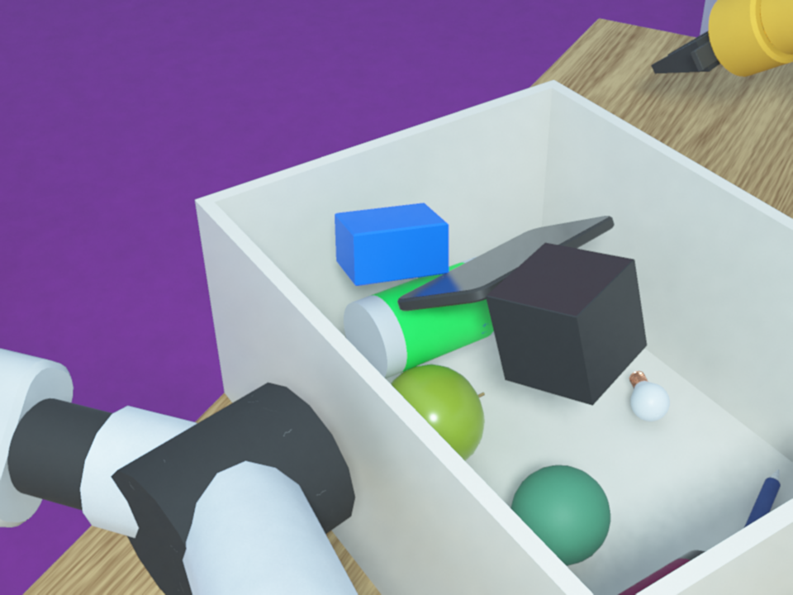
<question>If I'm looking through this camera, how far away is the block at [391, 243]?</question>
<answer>about 70.2 cm</answer>
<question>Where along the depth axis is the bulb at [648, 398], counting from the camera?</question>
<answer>about 76.7 cm</answer>
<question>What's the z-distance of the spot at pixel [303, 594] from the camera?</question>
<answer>about 43.2 cm</answer>
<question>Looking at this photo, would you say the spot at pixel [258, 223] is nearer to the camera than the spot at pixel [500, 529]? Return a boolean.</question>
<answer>false</answer>
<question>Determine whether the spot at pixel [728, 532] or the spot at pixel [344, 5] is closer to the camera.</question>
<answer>the spot at pixel [728, 532]</answer>
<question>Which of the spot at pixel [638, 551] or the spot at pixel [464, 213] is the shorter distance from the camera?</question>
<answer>the spot at pixel [638, 551]</answer>
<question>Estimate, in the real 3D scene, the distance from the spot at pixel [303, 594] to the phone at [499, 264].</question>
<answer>about 31.3 cm</answer>
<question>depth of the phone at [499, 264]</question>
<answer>about 69.4 cm</answer>
